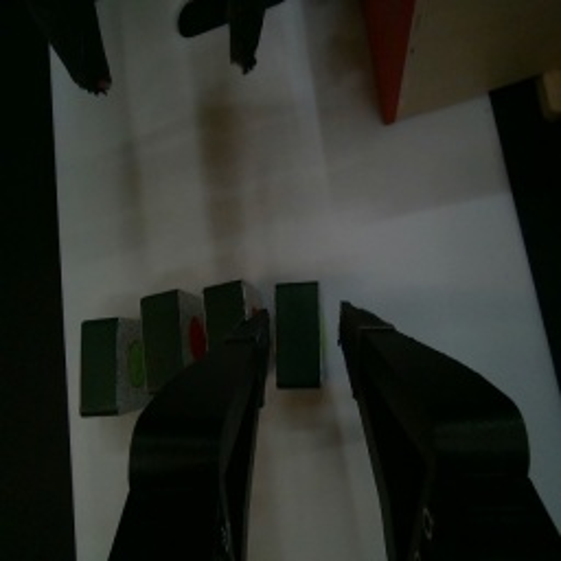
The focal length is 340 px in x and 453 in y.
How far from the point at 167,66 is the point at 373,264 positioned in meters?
0.169

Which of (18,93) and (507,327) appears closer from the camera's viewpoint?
(507,327)

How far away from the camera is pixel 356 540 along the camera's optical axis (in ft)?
0.581

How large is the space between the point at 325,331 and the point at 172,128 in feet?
0.460

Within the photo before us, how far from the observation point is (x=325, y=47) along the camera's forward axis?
213 mm

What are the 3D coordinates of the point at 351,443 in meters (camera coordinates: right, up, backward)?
(0.037, -0.065, -0.183)

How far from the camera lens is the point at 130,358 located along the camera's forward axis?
182mm

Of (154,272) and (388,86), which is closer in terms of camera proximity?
(388,86)

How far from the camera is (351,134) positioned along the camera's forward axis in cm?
20.4

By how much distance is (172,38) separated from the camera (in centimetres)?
23.3

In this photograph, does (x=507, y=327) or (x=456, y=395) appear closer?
(x=456, y=395)

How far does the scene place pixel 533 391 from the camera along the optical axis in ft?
0.563

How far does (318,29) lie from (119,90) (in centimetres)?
13.9

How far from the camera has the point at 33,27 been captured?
0.254 meters

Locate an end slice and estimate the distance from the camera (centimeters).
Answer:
[299,342], 16.0 centimeters

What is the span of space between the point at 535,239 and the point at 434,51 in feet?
0.308

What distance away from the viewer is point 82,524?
0.202 m

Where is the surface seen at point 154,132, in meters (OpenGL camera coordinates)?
(-0.085, 0.074, -0.226)
